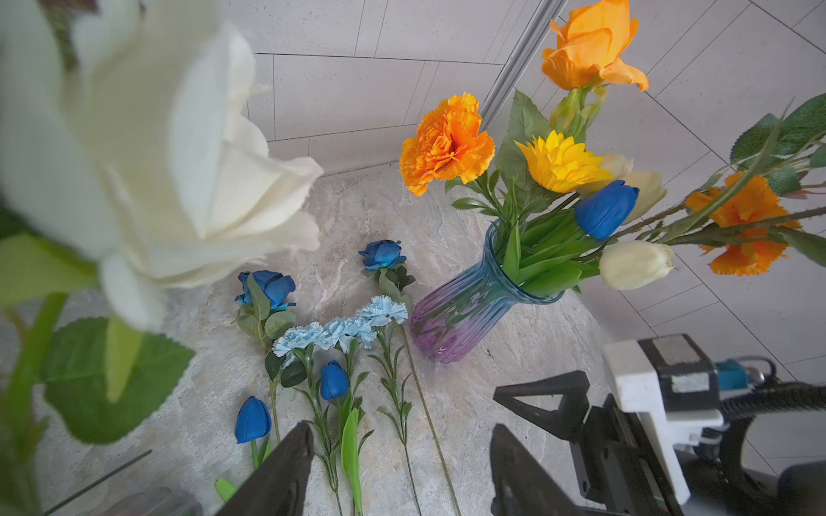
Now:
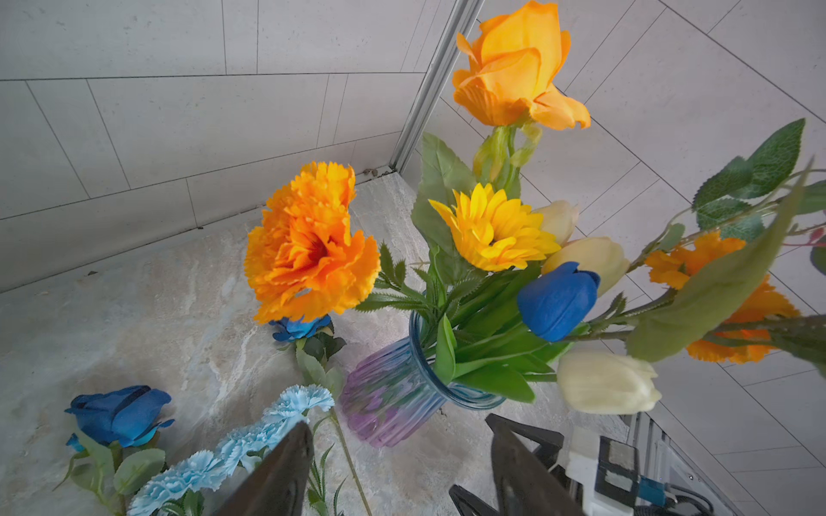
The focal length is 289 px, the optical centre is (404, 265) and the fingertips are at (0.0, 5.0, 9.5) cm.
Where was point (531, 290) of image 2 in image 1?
[585, 201]
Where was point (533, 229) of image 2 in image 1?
[593, 166]
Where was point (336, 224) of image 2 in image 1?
[474, 124]
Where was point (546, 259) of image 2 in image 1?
[600, 181]
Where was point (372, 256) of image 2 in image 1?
[490, 147]
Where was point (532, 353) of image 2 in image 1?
[582, 258]
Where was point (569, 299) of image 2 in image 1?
[614, 202]
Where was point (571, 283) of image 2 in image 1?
[616, 191]
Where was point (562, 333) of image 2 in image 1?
[606, 229]
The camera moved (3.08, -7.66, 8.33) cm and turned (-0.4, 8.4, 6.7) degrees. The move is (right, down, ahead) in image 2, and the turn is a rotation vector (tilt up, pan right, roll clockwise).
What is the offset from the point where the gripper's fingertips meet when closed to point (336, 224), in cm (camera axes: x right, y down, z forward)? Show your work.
Same point in image 1: (474, 124)
Lens distortion: small, but non-square pixels can throw off triangulation
Depth ~ 11.0 cm
Right of the camera ~ -2.6 cm
Down from the camera ~ -1.4 cm
Offset = (right, down, depth) - fingertips = (-2.6, -1.4, 11.0) - (0.0, 5.0, 9.5) = (-2.6, -6.4, 1.5) cm
Between the fingers? no
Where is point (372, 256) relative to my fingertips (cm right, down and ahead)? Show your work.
Same point in image 1: (490, 147)
Lens distortion: small, but non-square pixels can throw off triangulation
Depth ~ 11.1 cm
Right of the camera = (x - centre x) * depth / focal length = (372 - 404) * 11.1 / 289 = -1.2 cm
Down from the camera = (y - centre y) * depth / focal length = (256 - 265) * 11.1 / 289 = -0.3 cm
Offset = (right, down, depth) - fingertips = (-1.2, -0.3, 11.1) - (0.0, 5.0, 9.5) = (-1.2, -5.3, 1.6) cm
Between the fingers? no
